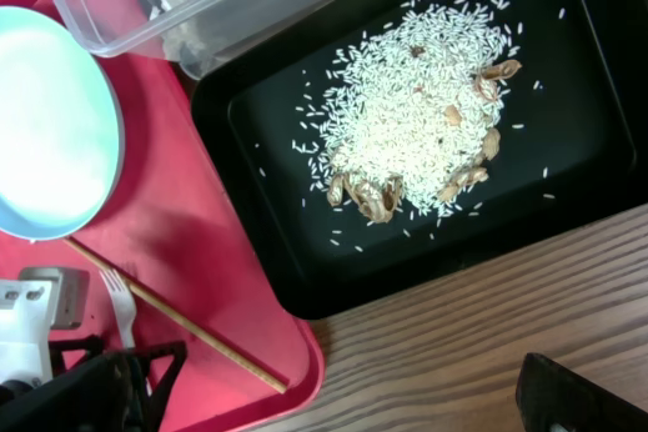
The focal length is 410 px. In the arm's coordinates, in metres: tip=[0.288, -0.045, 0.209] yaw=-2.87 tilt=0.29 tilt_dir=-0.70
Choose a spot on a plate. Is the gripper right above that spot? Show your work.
Plate: pixel (25, 117)
Going straight down, the gripper lands at: (372, 220)
Gap right in the picture ≈ -0.299 m
Gap up in the picture ≈ 0.075 m
Picture right, in the arm's axes = (cos(yaw), sin(yaw)) = (cos(-2.87), sin(-2.87)) = (-0.963, -0.268)
Picture up, in the arm's axes = (-sin(yaw), cos(yaw)) = (0.268, -0.963)
Move = gap right × picture right + gap up × picture up = -0.299 × (-0.963, -0.268) + 0.075 × (0.268, -0.963) = (0.308, 0.008) m
New position = tip + move = (0.288, -0.045) + (0.308, 0.008) = (0.596, -0.037) m
Length of the move = √(0.308² + 0.008²) = 0.308 m
Lined up (within 0.02 m)? 0.308 ≥ 0.02, so no
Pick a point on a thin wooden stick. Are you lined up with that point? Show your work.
Thin wooden stick: pixel (98, 261)
Going straight down, the gripper lands at: (372, 220)
Gap right in the picture ≈ -0.243 m
Gap up in the picture ≈ -0.051 m
Picture right, in the arm's axes = (cos(yaw), sin(yaw)) = (cos(-2.87), sin(-2.87)) = (-0.963, -0.268)
Picture up, in the arm's axes = (-sin(yaw), cos(yaw)) = (0.268, -0.963)
Move = gap right × picture right + gap up × picture up = -0.243 × (-0.963, -0.268) + (-0.051) × (0.268, -0.963) = (0.220, 0.114) m
New position = tip + move = (0.288, -0.045) + (0.220, 0.114) = (0.508, 0.069) m
Length of the move = √(0.220² + 0.114²) = 0.248 m
Lined up (within 0.02 m)? 0.248 ≥ 0.02, so no
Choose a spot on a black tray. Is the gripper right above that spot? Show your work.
Black tray: pixel (608, 135)
Going straight down, the gripper lands at: (372, 220)
Gap right in the picture ≈ 0.152 m
Gap up in the picture ≈ 0.061 m
Picture right, in the arm's axes = (cos(yaw), sin(yaw)) = (cos(-2.87), sin(-2.87)) = (-0.963, -0.268)
Picture up, in the arm's axes = (-sin(yaw), cos(yaw)) = (0.268, -0.963)
Move = gap right × picture right + gap up × picture up = 0.152 × (-0.963, -0.268) + 0.061 × (0.268, -0.963) = (-0.130, -0.099) m
New position = tip + move = (0.288, -0.045) + (-0.130, -0.099) = (0.158, -0.144) m
Length of the move = √((-0.130)² + (-0.099)²) = 0.163 m
Lined up (within 0.02 m)? 0.163 ≥ 0.02, so no
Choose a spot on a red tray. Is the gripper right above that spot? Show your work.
Red tray: pixel (165, 231)
Going straight down, the gripper lands at: (372, 220)
Gap right in the picture ≈ -0.176 m
Gap up in the picture ≈ -0.020 m
Picture right, in the arm's axes = (cos(yaw), sin(yaw)) = (cos(-2.87), sin(-2.87)) = (-0.963, -0.268)
Picture up, in the arm's axes = (-sin(yaw), cos(yaw)) = (0.268, -0.963)
Move = gap right × picture right + gap up × picture up = -0.176 × (-0.963, -0.268) + (-0.020) × (0.268, -0.963) = (0.164, 0.066) m
New position = tip + move = (0.288, -0.045) + (0.164, 0.066) = (0.452, 0.021) m
Length of the move = √(0.164² + 0.066²) = 0.177 m
Lined up (within 0.02 m)? 0.177 ≥ 0.02, so no
